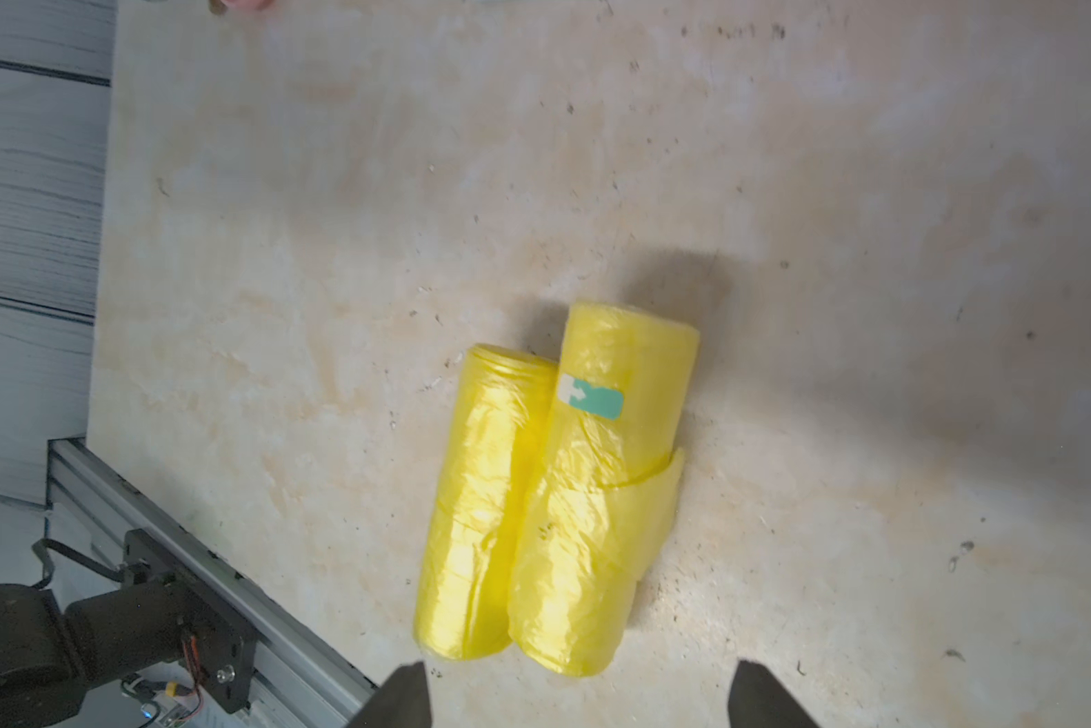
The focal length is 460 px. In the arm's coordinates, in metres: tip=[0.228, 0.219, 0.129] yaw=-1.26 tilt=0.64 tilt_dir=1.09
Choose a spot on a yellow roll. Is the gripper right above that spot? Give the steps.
Yellow roll: at (507, 380)
Where the gripper would land: (713, 532)
Error right in the picture ≈ -0.075 m
Error up in the picture ≈ 0.059 m
Picture right, in the arm's axes = (cos(yaw), sin(yaw)) = (cos(-1.26), sin(-1.26)) = (0.306, -0.952)
Picture up, in the arm's axes = (-sin(yaw), cos(yaw)) = (0.952, 0.306)
Move = error right · picture right + error up · picture up = -0.075 · (0.306, -0.952) + 0.059 · (0.952, 0.306) = (0.033, 0.089) m
New position = tip + move = (0.228, 0.219) + (0.033, 0.089) = (0.261, 0.308) m
Length of the move = √(0.033² + 0.089²) = 0.095 m
Lined up (within 0.02 m)? 0.095 ≥ 0.02, so no
